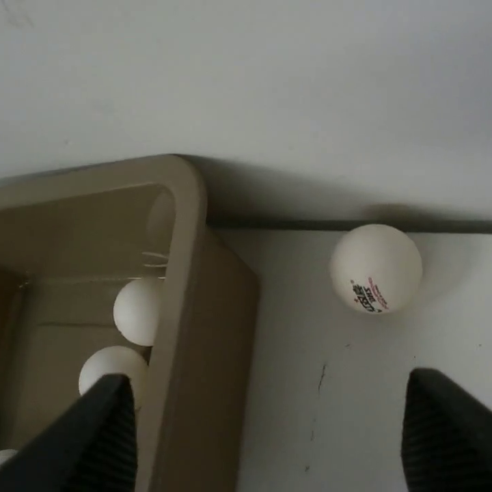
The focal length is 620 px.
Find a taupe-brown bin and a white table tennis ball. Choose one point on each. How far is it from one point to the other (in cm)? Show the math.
Taupe-brown bin: at (16, 257), depth ≈ 44.7 cm
White table tennis ball: at (374, 257), depth ≈ 26.0 cm
Difference across the image ≈ 21.9 cm
Depth difference = 44.7 - 26.0 = 18.7 cm
Straight-line distance = √(difference across the image² + depth difference²) = √(21.9² + 18.7²) = 28.8 cm
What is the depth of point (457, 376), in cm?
25.9
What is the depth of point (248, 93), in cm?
20.2
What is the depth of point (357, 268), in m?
0.261
